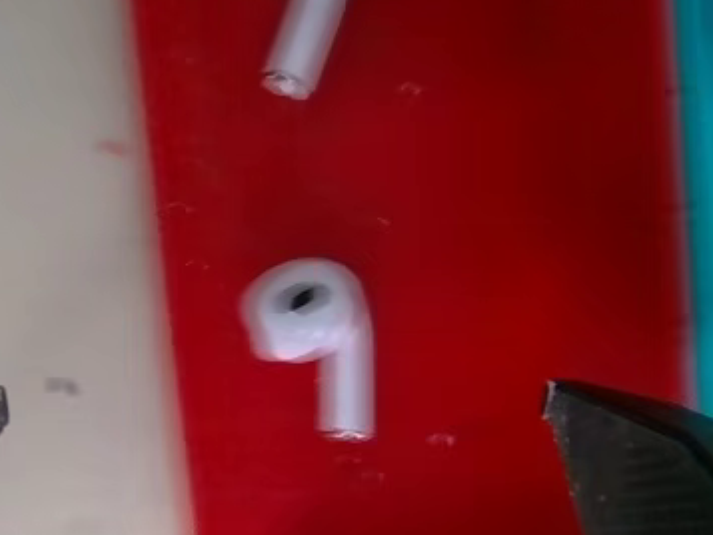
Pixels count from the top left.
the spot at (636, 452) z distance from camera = 8.6cm
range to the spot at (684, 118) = 15.6cm
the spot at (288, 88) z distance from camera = 14.1cm
